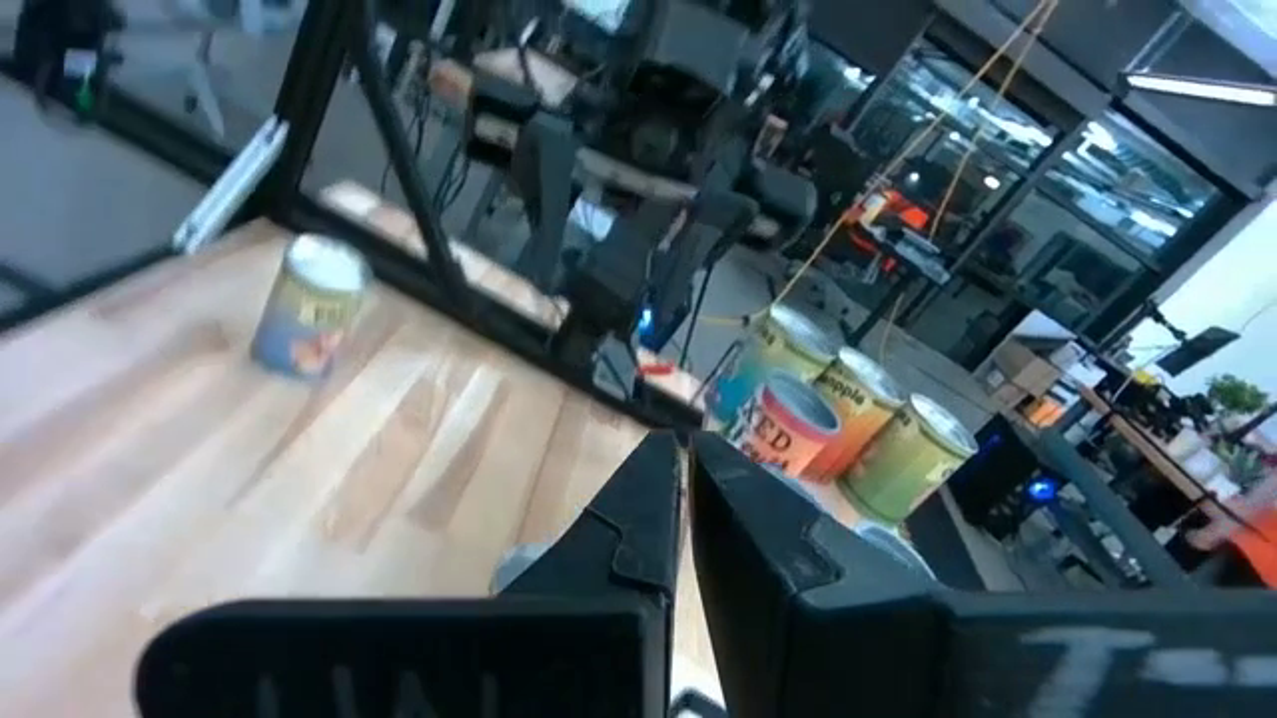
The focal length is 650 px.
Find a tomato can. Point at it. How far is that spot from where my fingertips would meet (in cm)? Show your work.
Where the fingertips would meet: at (696, 471), depth ≈ 10.9 cm
Tomato can: at (783, 429), depth ≈ 42.9 cm
Forward = object depth − fingertip depth = 42.9 − 10.9 = 32.0 cm
Right of the fingertips ≈ 8.8 cm
Down from the fingertips ≈ 2.7 cm
Total distance = √(forward² + right² + down²) = √(32.0² + 8.8² + 2.7²) = 33.3 cm
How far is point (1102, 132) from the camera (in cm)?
451.3
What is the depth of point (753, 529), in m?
0.07
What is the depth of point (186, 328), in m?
0.52
